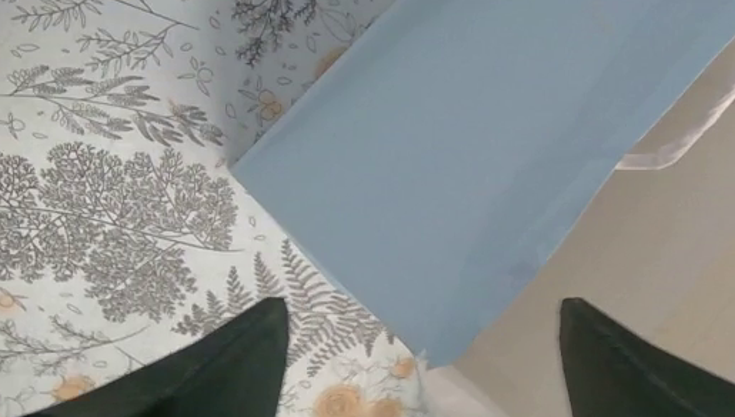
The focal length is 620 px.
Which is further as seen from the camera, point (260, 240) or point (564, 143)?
point (260, 240)

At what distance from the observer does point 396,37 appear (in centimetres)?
34.0

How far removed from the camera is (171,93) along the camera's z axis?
14.17 inches

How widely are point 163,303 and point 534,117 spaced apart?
0.918 feet

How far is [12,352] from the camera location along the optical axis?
36.4cm

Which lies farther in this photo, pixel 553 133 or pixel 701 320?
pixel 701 320

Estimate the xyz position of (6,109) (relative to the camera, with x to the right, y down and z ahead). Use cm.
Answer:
(-18.2, -5.0, 33.3)

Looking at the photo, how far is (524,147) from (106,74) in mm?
253

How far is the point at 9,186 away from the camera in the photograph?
0.343 m

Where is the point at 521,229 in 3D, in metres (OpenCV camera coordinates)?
(0.040, 0.005, 0.154)

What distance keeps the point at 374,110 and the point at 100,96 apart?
159 millimetres

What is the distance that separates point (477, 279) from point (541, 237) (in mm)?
20

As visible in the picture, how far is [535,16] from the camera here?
245 millimetres

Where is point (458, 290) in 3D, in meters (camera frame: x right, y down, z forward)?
(0.024, 0.021, 0.158)

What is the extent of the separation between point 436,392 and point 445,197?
6.1cm

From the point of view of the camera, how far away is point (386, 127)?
0.872 feet

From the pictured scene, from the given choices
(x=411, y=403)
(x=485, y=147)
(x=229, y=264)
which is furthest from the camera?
(x=411, y=403)

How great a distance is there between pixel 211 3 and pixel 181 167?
0.310ft

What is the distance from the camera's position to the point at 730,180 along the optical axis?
10.43 inches

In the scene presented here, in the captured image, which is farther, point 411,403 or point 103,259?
point 411,403

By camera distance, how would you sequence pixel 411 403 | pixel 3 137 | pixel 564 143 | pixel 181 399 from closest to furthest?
1. pixel 181 399
2. pixel 564 143
3. pixel 3 137
4. pixel 411 403

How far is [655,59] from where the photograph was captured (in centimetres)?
16.5

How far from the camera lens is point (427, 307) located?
0.536 ft
